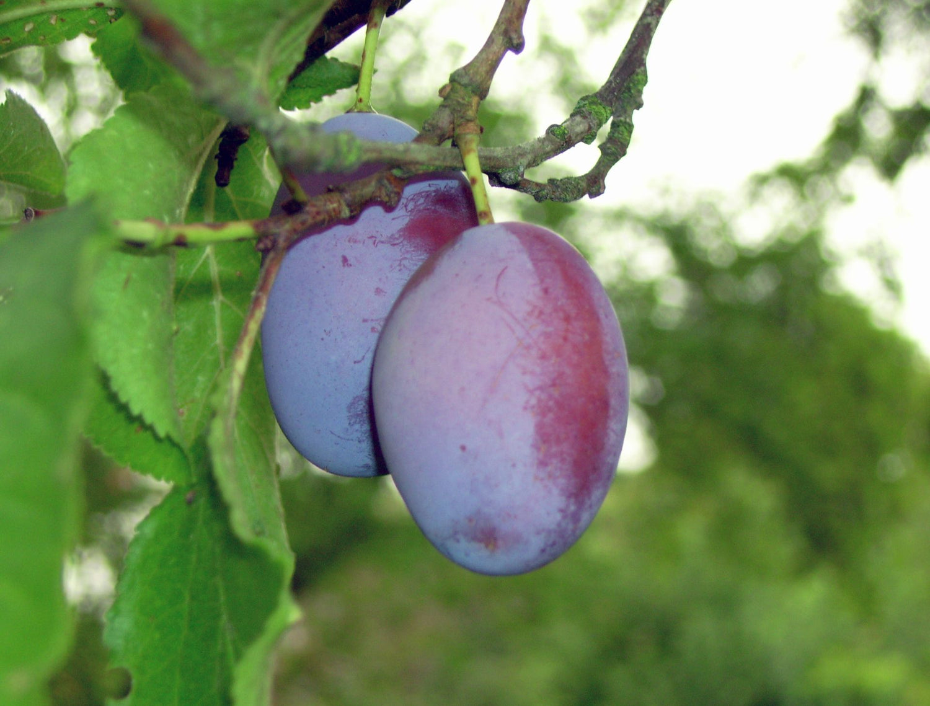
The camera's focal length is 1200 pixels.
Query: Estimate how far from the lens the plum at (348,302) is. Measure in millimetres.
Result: Approximately 156 millimetres.
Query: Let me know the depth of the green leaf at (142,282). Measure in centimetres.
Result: Roughly 13.5 centimetres from the viewpoint.
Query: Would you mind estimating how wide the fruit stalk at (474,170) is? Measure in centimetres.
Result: About 0.2 centimetres.
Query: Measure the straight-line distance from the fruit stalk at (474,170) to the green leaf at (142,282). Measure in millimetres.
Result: About 42 millimetres.
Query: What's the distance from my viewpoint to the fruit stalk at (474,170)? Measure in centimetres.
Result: Approximately 14.6 centimetres.
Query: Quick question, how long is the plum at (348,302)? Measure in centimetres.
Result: Estimated 4.5 centimetres.
